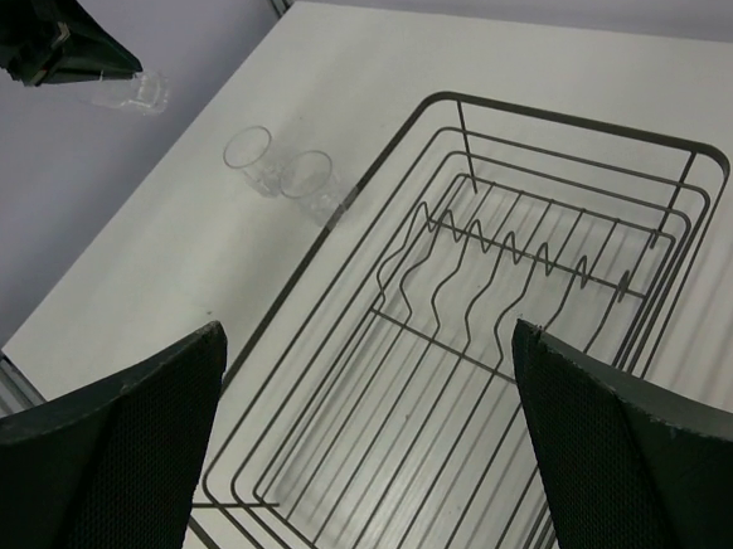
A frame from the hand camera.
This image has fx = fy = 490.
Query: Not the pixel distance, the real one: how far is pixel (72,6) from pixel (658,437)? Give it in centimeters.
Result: I'd say 50.6 centimeters.
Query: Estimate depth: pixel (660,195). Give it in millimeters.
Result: It's 444 millimeters away.
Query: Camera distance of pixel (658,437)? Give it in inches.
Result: Roughly 2.8 inches.
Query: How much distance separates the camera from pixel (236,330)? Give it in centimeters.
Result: 53.9 centimeters.
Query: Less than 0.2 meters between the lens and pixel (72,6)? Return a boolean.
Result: false
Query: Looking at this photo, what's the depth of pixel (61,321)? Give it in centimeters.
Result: It's about 64.9 centimeters away.
